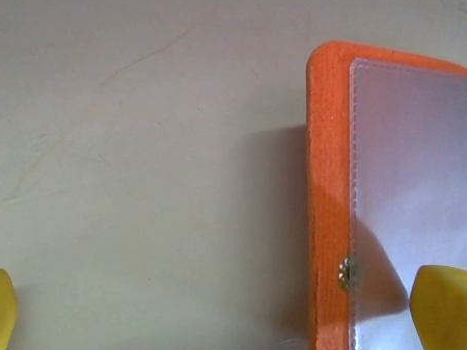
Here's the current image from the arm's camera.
Q: Before grasping the snap button at (348,273), does the gripper need to go left?
A: No.
Q: Up or down, and how much, to bring the fingers in line with the snap button at (348,273) in the wrist camera picture? Answer in m.
A: Up 0.01 m.
